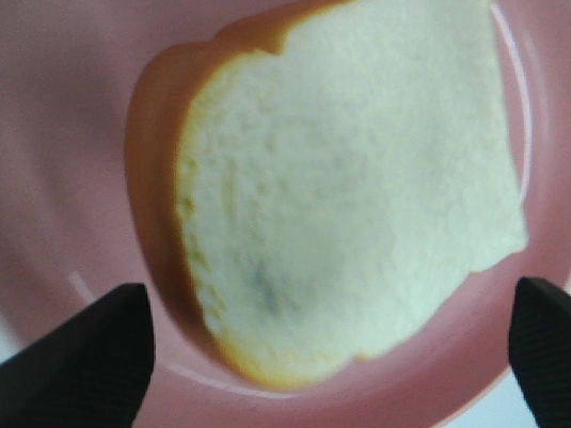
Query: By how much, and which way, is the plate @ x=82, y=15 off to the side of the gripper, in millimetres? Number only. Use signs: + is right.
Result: -68
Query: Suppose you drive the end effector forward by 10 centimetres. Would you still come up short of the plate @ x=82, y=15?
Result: No.
